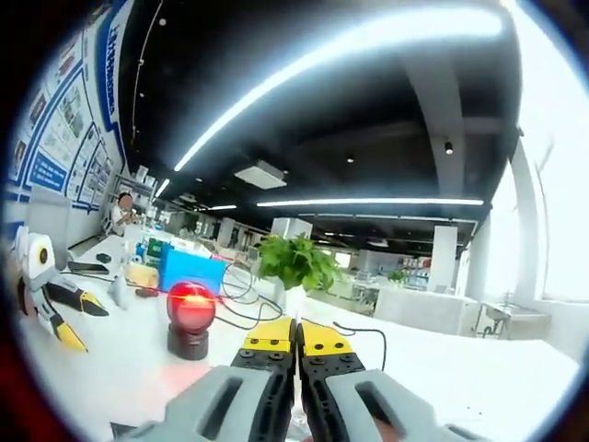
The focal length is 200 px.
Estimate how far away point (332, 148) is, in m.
2.889
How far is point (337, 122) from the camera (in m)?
2.320
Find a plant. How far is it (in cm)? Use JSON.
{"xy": [293, 260], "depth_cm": 73.0}
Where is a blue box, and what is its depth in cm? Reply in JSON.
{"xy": [179, 266], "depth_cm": 51.7}
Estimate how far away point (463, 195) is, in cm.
275.6
